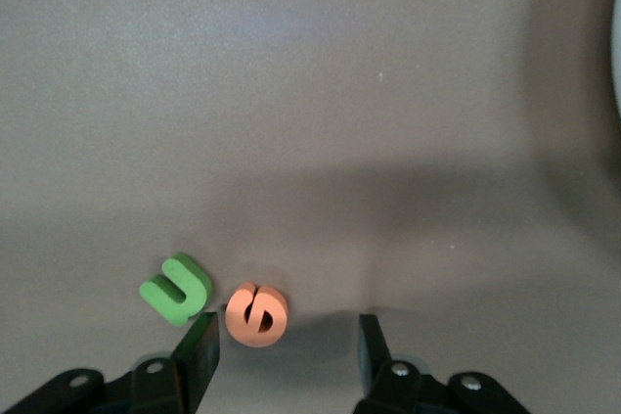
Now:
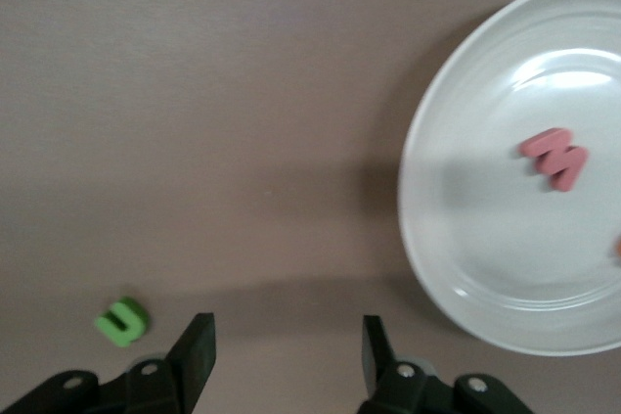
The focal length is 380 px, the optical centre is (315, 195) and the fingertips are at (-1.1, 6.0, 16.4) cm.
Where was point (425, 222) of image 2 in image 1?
out of view
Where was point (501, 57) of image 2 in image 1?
out of view
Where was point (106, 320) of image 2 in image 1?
[155, 287]
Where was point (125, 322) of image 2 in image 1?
[182, 289]
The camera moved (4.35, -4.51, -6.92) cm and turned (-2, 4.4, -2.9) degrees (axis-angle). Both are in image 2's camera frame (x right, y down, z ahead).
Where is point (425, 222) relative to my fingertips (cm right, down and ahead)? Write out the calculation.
In image 1: out of view, so can't triangulate
Estimated depth ≈ 21.0 cm
Right of the camera = (x - centre x) * depth / focal length = (425 - 315) * 21.0 / 380 = 6.1 cm
Down from the camera = (y - centre y) * depth / focal length = (222 - 195) * 21.0 / 380 = 1.5 cm
Offset = (right, down, depth) - fingertips = (6.1, 1.5, 21.0) - (-1.1, 6.0, 16.4) = (7.2, -4.5, 4.6) cm
Would the fingertips close on that exact spot? no
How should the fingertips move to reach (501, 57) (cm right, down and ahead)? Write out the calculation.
In image 1: out of view, so can't triangulate
Estimated depth ≈ 19.2 cm
Right of the camera ≈ 9.5 cm
Down from the camera ≈ -7.1 cm
Offset = (right, down, depth) - fingertips = (9.5, -7.1, 19.2) - (-1.1, 6.0, 16.4) = (10.6, -13.1, 2.8) cm
Would the fingertips close on that exact spot? no
